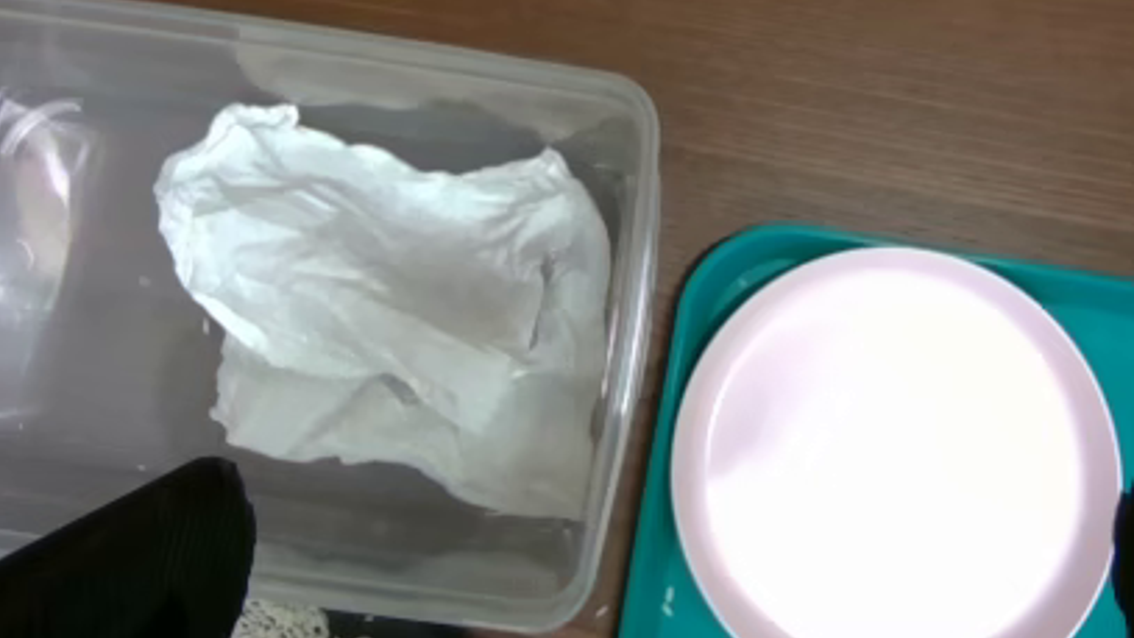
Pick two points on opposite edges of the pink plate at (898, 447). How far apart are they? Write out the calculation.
Real size ~ 18.8 cm
Opposite edges: (672, 468), (1118, 468)
Apparent size = 1118 - 672 = 446 px
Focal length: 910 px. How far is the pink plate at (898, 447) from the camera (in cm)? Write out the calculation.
Distance from the camera = focal length * real size / apparent size = 910 * 18.8 / 446 = 38.4 cm
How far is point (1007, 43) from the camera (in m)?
0.435
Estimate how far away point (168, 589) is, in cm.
8.0
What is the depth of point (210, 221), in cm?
35.1
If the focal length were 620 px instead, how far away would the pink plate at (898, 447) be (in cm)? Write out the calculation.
Distance from the camera = focal length * real size / apparent size = 620 * 18.8 / 446 = 26.1 cm
